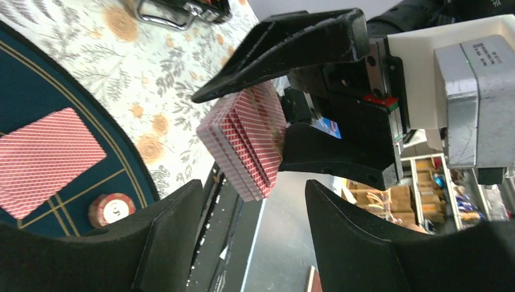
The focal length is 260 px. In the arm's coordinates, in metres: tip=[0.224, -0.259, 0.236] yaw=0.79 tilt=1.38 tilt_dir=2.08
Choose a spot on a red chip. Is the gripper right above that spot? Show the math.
Red chip: at (112, 207)
Spot straight below the gripper: (254, 181)
Offset right in the image ≈ 0.023 m (measured parallel to the ground, though from here the point appears left of the landing spot)
Offset up in the image ≈ 0.004 m
Image right, in the arm's axes = (cos(yaw), sin(yaw)) = (cos(0.79), sin(0.79)) = (0.704, 0.710)
Image up, in the arm's axes = (-sin(yaw), cos(yaw)) = (-0.710, 0.704)
Move = offset right · image right + offset up · image up = 0.023 · (0.704, 0.710) + 0.004 · (-0.710, 0.704) = (0.013, 0.019) m
Target = tip + move = (0.224, -0.259) + (0.013, 0.019) = (0.237, -0.240) m
Length of the move = √(0.013² + 0.019²) = 0.023 m
Lined up (within 0.02 m)? 0.023 ≥ 0.02, so no
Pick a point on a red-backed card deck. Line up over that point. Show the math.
Red-backed card deck: at (242, 128)
Spot straight below the gripper: (254, 181)
Offset right in the image ≈ -0.006 m
Offset up in the image ≈ 0.034 m
Image right, in the arm's axes = (cos(yaw), sin(yaw)) = (cos(0.79), sin(0.79)) = (0.704, 0.710)
Image up, in the arm's axes = (-sin(yaw), cos(yaw)) = (-0.710, 0.704)
Move = offset right · image right + offset up · image up = -0.006 · (0.704, 0.710) + 0.034 · (-0.710, 0.704) = (-0.028, 0.020) m
Target = tip + move = (0.224, -0.259) + (-0.028, 0.020) = (0.196, -0.239) m
Length of the move = √((-0.028)² + 0.020²) = 0.034 m
Lined up before moving (within 0.02 m)? 0.034 ≥ 0.02, so no
